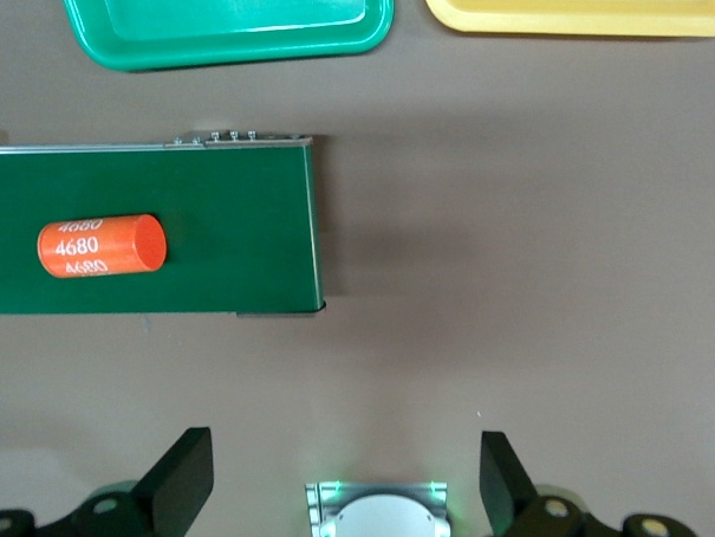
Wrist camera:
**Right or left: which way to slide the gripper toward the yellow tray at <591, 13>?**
right

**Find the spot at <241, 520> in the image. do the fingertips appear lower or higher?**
higher

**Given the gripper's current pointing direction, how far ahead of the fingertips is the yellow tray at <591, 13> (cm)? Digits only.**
21.1

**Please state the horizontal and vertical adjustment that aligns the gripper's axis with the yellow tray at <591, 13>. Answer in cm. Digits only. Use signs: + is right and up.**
17.4, 23.8

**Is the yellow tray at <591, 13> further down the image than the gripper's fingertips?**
no

